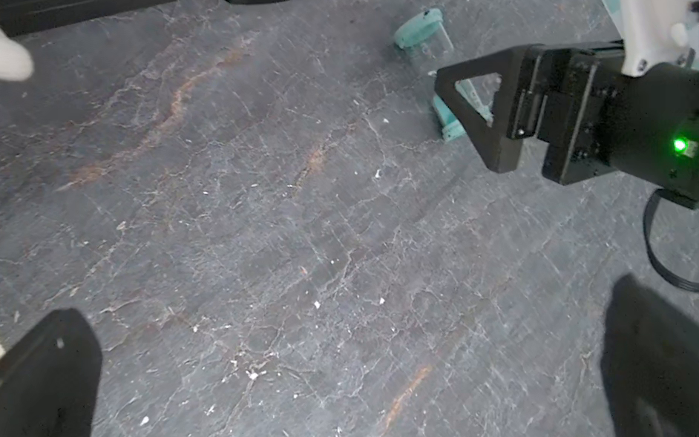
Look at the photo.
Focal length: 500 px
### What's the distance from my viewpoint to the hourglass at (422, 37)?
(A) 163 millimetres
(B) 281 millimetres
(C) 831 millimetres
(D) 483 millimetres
(D) 483 millimetres

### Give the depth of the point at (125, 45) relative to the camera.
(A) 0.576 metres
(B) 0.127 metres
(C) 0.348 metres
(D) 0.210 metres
(C) 0.348 metres

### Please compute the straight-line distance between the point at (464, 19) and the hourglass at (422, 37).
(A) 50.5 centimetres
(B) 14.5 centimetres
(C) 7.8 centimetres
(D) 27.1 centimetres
(C) 7.8 centimetres

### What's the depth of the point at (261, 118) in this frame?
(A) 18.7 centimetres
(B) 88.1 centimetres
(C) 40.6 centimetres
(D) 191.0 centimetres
(C) 40.6 centimetres

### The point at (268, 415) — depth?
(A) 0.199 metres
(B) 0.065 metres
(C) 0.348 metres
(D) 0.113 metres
(C) 0.348 metres

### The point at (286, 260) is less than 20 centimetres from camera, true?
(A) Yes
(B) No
(B) No

